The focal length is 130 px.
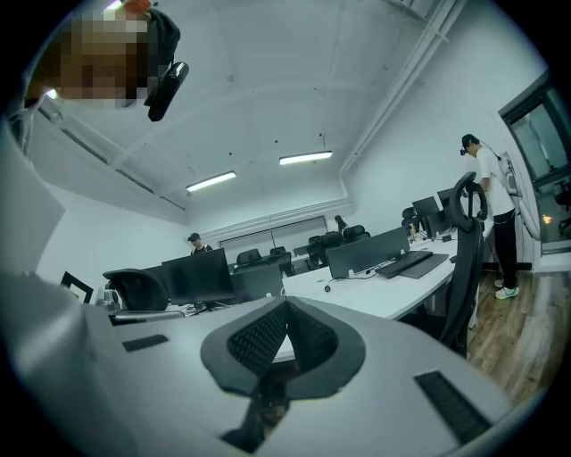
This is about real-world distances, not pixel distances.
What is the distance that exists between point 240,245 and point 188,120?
11.631ft

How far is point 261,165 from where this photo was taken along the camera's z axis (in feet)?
11.23

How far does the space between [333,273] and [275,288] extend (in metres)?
0.45

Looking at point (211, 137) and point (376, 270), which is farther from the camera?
point (211, 137)

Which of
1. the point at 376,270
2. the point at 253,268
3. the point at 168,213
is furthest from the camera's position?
the point at 168,213

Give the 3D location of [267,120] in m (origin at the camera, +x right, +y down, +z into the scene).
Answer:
(-0.399, -2.093, 2.195)

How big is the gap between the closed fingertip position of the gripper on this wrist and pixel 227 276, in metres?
0.89

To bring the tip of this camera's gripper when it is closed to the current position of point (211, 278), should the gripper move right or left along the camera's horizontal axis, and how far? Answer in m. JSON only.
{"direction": "left", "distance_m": 0.528}

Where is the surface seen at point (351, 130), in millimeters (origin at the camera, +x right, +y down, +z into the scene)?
(1585, -2424, 2719)

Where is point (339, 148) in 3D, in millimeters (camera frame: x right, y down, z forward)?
(1416, -2199, 3251)

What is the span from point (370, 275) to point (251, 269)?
1.31m

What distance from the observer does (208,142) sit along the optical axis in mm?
2272

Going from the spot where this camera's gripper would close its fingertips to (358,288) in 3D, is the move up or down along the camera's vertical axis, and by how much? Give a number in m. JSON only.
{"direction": "down", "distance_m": 0.313}

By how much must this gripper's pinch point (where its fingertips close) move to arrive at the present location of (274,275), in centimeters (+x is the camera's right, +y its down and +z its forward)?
(-9.2, 29.3, 86.0)

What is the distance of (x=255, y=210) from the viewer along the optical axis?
3.73 metres

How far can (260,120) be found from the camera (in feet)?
7.09

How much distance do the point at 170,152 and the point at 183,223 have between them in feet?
7.83

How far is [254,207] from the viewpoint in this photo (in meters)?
3.74

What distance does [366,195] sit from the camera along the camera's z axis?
3.23m

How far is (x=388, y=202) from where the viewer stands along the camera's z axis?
2.53 m

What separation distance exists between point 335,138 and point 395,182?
1813 millimetres

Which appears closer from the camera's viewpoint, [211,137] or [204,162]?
[211,137]

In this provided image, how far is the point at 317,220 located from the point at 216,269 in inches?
153.07

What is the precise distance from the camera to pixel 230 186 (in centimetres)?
379.5

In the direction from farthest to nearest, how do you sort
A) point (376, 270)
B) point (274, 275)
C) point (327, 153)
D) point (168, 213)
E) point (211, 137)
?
point (168, 213), point (327, 153), point (211, 137), point (274, 275), point (376, 270)

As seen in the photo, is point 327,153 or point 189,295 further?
point 327,153

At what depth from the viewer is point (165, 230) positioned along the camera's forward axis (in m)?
2.90
